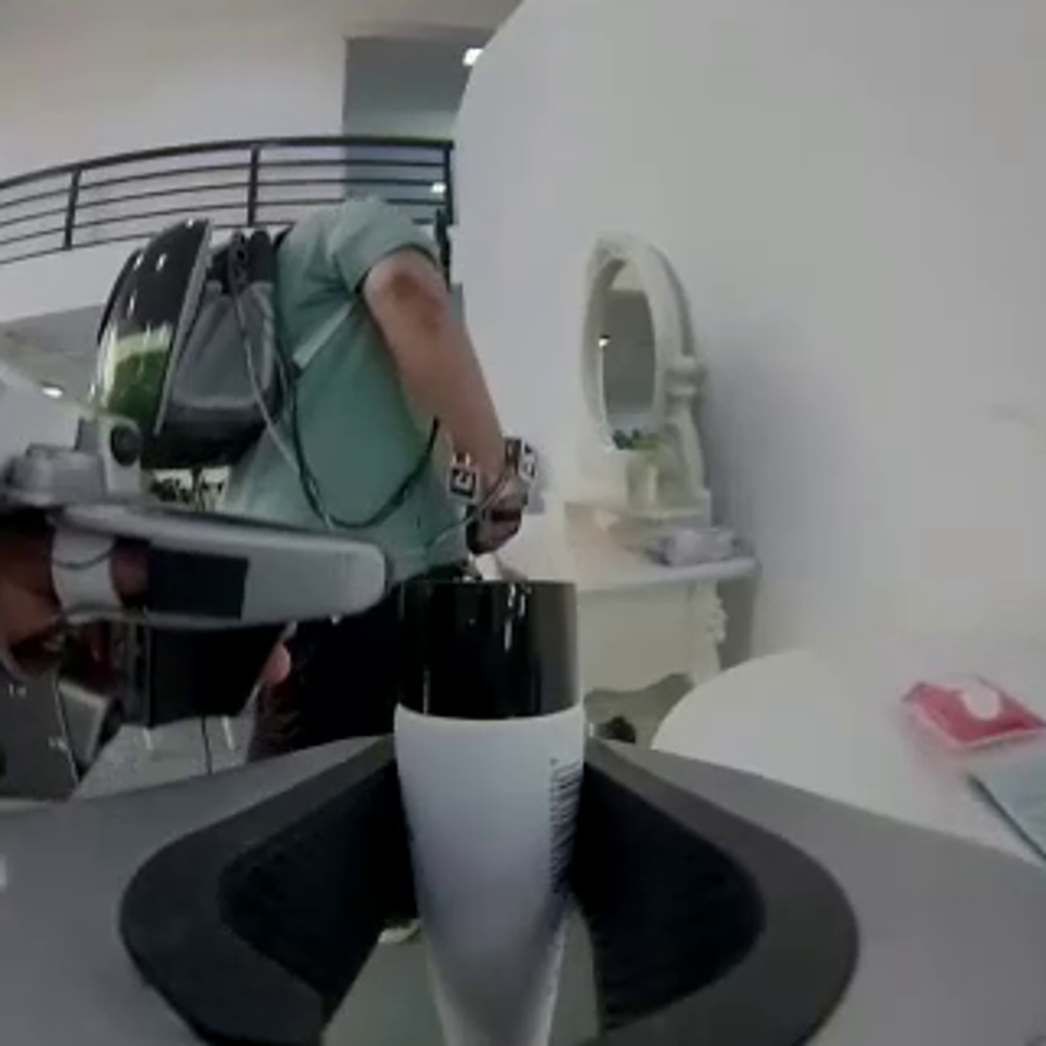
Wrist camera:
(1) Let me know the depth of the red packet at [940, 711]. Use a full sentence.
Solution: The distance from the camera to the red packet at [940, 711] is 28.1 cm.
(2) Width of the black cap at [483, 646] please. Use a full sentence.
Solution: The estimated width of the black cap at [483, 646] is 3.0 cm.
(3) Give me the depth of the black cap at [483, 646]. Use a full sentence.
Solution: From the lens, the black cap at [483, 646] is about 7.7 cm away.
